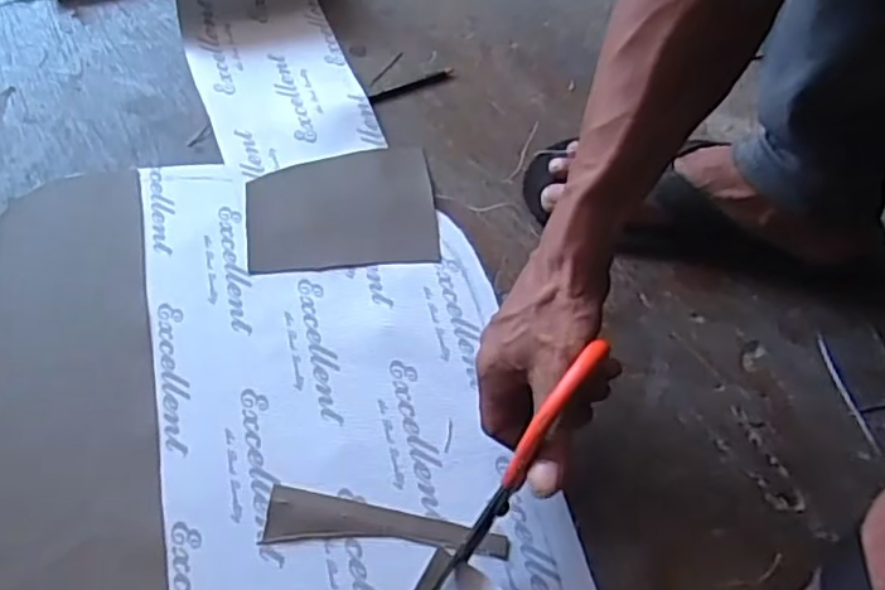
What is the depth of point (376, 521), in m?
0.479
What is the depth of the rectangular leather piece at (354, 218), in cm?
61.8
